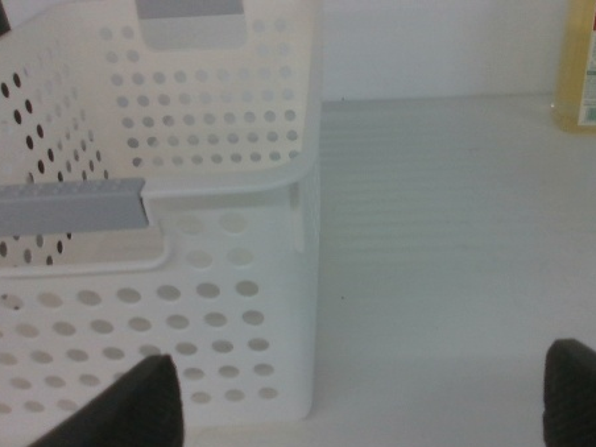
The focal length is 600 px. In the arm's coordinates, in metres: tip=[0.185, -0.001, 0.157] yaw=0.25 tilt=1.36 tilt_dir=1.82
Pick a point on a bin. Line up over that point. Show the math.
Bin: pixel (231, 264)
Going straight down, the gripper lands: below the image
Gap right in the image ≈ -0.048 m
Gap up in the image ≈ 0.097 m
Image right, in the arm's axes = (cos(yaw), sin(yaw)) = (cos(0.25), sin(0.25)) = (0.969, 0.247)
Image up, in the arm's axes = (-sin(yaw), cos(yaw)) = (-0.247, 0.969)
Move = gap right × image right + gap up × image up = -0.048 × (0.969, 0.247) + 0.097 × (-0.247, 0.969) = (-0.070, 0.082) m
Goal = tip + move = (0.185, -0.001) + (-0.070, 0.082) = (0.115, 0.081) m
Distance to move = √((-0.070)² + 0.082²) = 0.108 m
Lined up already (within 0.02 m)? 0.108 ≥ 0.02, so no
